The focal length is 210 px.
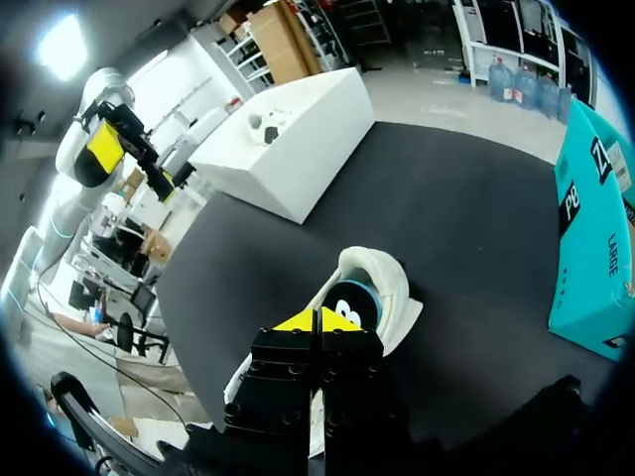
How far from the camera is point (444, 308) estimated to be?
0.197 metres

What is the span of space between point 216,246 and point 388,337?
419 mm

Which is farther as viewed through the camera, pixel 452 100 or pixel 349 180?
pixel 452 100

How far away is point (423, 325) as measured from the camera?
0.656 ft

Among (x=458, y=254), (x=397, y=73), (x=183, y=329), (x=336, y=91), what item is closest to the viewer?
(x=458, y=254)

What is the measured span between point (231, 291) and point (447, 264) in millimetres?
349

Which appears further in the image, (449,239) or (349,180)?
(349,180)

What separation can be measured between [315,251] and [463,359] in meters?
0.254

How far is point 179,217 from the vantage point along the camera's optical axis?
2.655m

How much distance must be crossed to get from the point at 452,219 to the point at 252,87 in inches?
199.60

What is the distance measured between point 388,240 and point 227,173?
27.5cm

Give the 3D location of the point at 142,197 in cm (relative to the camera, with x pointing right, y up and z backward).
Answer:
(-283.2, 57.6, -244.8)

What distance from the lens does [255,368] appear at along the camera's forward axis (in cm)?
6.6

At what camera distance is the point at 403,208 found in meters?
0.287

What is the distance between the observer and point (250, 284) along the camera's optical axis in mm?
340

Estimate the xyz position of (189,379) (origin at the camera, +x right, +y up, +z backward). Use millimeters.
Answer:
(-264, -296, -288)

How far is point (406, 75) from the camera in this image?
208.1 centimetres

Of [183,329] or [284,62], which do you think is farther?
[284,62]

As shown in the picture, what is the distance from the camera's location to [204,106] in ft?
10.461

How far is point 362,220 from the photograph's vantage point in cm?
30.7

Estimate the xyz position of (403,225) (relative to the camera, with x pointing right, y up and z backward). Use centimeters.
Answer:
(11.6, 1.1, -27.4)

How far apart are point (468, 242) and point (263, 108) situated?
23.37 inches

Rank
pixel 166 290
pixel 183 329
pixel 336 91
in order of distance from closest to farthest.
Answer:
1. pixel 336 91
2. pixel 183 329
3. pixel 166 290
